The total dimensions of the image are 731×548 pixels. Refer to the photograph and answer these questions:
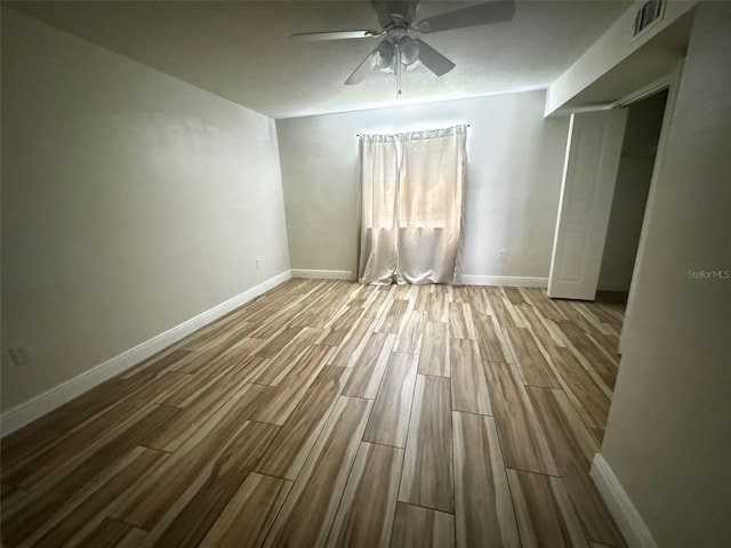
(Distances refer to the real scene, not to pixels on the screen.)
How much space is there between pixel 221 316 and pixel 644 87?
169 inches

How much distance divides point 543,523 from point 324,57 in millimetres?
2942

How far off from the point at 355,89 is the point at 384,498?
3.20m

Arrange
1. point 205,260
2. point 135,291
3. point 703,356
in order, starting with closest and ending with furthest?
point 703,356 → point 135,291 → point 205,260

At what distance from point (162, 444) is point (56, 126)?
6.49ft

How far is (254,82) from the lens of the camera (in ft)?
8.07

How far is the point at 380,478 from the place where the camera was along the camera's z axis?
4.02 feet

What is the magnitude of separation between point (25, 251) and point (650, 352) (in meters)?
3.02

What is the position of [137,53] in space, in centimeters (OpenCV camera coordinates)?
(-161, -156, 190)

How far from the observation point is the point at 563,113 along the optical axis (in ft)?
9.37

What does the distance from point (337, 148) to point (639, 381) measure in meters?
3.64

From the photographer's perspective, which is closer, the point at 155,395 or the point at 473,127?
the point at 155,395

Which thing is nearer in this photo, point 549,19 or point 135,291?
point 549,19

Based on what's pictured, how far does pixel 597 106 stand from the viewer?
2637 mm

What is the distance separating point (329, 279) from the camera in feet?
13.6

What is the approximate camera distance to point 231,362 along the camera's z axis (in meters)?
2.14

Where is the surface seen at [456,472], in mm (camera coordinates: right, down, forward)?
(420, 916, 1246)

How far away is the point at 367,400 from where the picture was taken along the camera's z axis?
171 cm

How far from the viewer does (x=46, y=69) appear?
1.57 metres

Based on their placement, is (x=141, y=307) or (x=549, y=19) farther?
(x=141, y=307)

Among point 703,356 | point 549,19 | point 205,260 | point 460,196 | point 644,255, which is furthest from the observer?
point 460,196

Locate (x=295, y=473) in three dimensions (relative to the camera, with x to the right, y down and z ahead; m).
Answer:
(-0.33, 0.93, 1.26)

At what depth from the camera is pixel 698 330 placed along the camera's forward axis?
78 cm
